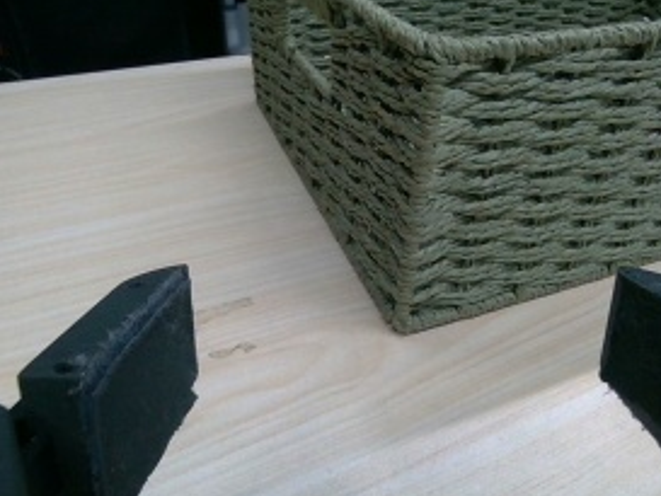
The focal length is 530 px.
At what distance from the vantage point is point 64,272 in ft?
0.85

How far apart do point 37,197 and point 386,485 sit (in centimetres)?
25.5

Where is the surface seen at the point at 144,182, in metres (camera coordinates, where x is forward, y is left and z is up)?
(0.322, 0.112, 0.039)

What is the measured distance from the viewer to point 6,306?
24.3 cm

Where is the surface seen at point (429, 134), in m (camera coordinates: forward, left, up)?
(0.173, -0.033, 0.038)

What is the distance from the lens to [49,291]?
0.819ft

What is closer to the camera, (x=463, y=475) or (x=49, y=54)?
(x=463, y=475)

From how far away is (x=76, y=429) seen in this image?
0.07 m

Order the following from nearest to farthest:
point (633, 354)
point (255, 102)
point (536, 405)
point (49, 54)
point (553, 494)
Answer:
point (633, 354)
point (553, 494)
point (536, 405)
point (255, 102)
point (49, 54)

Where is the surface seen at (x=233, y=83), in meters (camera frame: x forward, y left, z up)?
(0.435, 0.079, 0.135)

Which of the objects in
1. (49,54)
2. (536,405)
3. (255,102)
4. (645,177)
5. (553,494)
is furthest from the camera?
(49,54)

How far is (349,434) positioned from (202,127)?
26.0cm

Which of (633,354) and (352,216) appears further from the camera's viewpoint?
(352,216)

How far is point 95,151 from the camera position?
1.148 feet

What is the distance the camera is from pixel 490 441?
0.19 meters

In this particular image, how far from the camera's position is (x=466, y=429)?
0.19 m

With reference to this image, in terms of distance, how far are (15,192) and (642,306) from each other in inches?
13.02

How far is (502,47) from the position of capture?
163 mm

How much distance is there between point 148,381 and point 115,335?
0.01 meters

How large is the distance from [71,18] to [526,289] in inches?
49.62

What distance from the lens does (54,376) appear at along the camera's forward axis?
0.211 ft

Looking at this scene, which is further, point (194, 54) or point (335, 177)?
point (194, 54)

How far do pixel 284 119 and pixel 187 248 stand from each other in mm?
110
